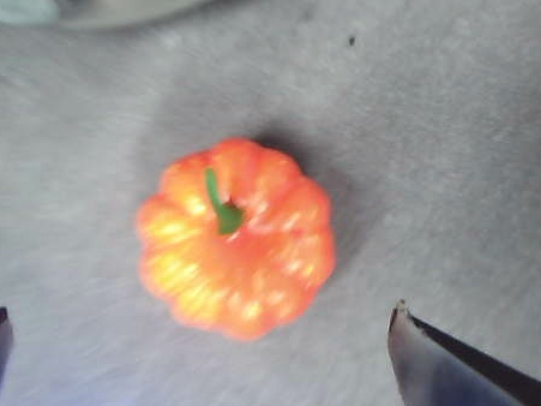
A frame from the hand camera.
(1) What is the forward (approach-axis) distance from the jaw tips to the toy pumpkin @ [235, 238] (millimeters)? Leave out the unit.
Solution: 84
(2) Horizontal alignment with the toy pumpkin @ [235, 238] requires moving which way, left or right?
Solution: right
